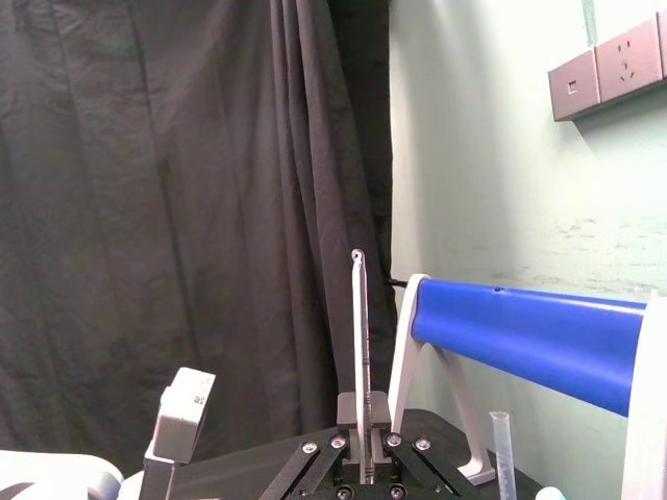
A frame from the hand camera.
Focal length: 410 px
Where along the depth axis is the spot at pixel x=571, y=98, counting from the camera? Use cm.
Approximately 65.0 centimeters.
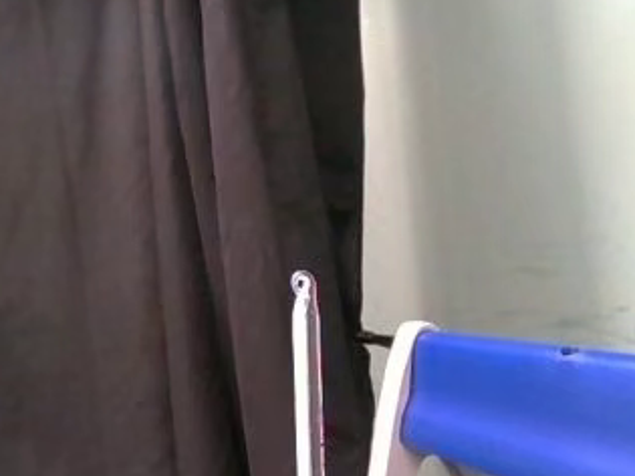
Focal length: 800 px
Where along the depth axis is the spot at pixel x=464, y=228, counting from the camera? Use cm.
Approximately 112.2 centimeters.
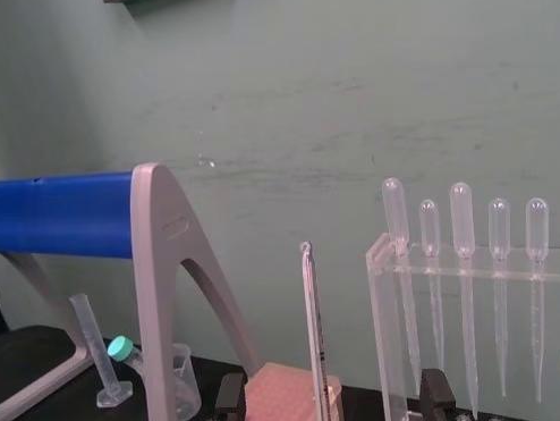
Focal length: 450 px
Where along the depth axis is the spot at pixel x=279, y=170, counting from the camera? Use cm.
Approximately 74.1 centimeters.
